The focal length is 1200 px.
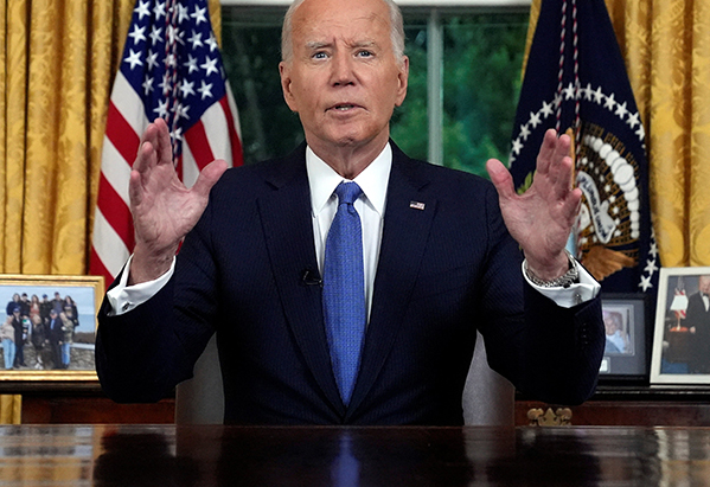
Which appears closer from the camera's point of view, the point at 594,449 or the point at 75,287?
the point at 594,449

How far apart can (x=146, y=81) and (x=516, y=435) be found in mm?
2405

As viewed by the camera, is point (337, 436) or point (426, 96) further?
point (426, 96)

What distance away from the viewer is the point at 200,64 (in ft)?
12.2

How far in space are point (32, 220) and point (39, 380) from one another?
63 centimetres

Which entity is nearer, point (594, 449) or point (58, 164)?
point (594, 449)

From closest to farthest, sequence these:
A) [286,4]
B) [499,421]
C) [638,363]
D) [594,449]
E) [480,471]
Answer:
[480,471], [594,449], [499,421], [638,363], [286,4]

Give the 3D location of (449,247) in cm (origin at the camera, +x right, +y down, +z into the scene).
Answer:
(17, 1, 217)

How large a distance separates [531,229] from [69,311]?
201 centimetres

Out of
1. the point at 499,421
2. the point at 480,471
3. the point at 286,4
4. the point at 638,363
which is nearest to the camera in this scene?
the point at 480,471

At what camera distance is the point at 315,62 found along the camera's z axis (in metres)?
2.30

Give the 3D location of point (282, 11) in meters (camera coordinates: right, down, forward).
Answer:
(-0.25, -0.81, 4.16)

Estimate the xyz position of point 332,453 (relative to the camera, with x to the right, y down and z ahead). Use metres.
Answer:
(-0.02, 0.22, 1.27)

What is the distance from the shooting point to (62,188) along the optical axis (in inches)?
146

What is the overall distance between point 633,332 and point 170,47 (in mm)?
1617

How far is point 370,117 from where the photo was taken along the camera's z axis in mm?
2256

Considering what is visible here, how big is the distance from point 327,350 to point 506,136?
2227mm

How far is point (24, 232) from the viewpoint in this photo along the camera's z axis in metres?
3.70

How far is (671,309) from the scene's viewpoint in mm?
3380

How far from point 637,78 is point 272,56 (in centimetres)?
126

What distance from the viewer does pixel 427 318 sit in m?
2.11

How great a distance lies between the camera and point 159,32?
3643 mm

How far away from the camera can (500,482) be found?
41.4 inches
